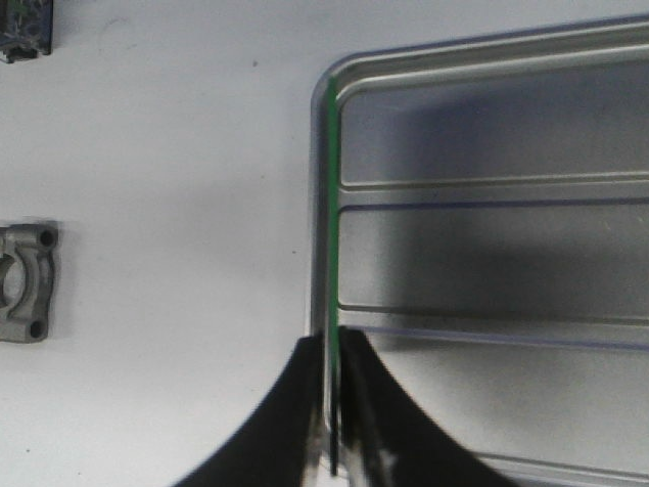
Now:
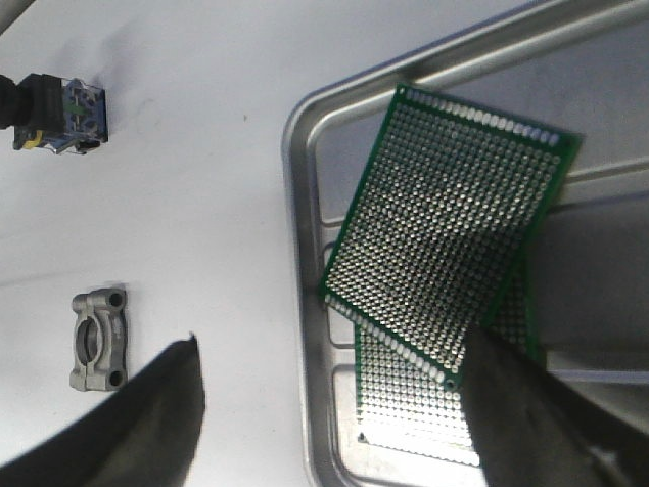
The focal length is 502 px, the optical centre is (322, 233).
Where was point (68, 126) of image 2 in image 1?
[10, 25]
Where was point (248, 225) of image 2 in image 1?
[245, 177]
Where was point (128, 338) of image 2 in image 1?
[55, 283]
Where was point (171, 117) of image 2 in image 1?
[152, 43]
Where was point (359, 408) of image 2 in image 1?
hidden
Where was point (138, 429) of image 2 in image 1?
on the gripper
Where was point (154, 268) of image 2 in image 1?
[106, 209]
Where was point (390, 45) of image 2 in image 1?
[439, 26]
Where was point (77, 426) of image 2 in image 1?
on the gripper
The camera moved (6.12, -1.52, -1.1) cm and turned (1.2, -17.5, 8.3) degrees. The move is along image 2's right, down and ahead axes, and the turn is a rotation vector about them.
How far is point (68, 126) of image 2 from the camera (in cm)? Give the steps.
Same point in image 1: (10, 25)
Lens distortion: small
Without the rotation = (10, 25) rotated by (-1.2, 17.5, -8.3) degrees = (173, 94)
Parallax in x = 173 - 68 = 105 px
Pixels from centre = 173 - 322 = -149 px
Depth = (focal length * move right - pixels from centre * move ahead) / parallax = (502 * 6.12 - (-149) * (-1.1)) / 105 = (3072.24 - 163.9) / 105 = 2908.34 / 105 = 27.7 cm
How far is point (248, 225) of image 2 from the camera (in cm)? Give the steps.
Same point in image 1: (245, 177)
Lens distortion: small
Without the rotation = (245, 177) rotated by (-1.2, 17.5, -8.3) degrees = (392, 188)
Parallax in x = 392 - 248 = 144 px
Pixels from centre = 392 - 322 = 70 px
Depth = (focal length * move right - pixels from centre * move ahead) / parallax = (502 * 6.12 - 70 * (-1.1)) / 144 = (3072.24 - (-77)) / 144 = 3149.24 / 144 = 21.9 cm
